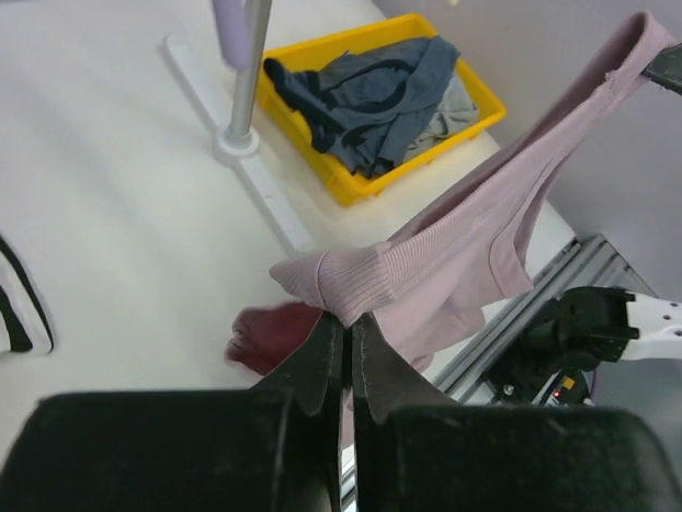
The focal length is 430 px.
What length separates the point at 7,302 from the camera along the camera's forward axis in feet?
1.265

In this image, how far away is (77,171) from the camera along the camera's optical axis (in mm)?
486

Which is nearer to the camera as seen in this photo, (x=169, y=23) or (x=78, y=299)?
(x=78, y=299)

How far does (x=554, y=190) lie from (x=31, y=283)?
0.801 metres

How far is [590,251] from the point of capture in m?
0.737

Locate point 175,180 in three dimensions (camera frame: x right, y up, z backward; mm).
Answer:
(-201, 92, -524)

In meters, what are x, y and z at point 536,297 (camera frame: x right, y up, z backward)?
(0.301, -0.064, -0.651)

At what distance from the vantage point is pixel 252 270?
50.8 centimetres

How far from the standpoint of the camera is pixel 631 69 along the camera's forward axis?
0.248 meters

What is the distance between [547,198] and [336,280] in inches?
30.79

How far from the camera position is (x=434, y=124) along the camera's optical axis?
695 mm

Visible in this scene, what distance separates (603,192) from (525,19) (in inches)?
12.38

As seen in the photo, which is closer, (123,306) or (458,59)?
(123,306)

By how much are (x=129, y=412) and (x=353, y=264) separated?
0.343 ft

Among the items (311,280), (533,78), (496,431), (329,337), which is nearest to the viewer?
(496,431)

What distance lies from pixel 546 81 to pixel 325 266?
72.0cm

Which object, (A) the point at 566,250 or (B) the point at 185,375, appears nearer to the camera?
(B) the point at 185,375

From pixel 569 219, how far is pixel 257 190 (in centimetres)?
58.8

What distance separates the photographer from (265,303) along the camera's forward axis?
0.497 m

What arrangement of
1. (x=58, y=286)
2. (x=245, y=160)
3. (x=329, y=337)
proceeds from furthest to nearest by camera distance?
(x=245, y=160), (x=58, y=286), (x=329, y=337)

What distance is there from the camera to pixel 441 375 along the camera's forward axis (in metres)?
0.539

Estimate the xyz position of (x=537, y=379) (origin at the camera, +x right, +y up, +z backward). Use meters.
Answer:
(0.264, -0.166, -0.567)

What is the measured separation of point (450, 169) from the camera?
0.705 m
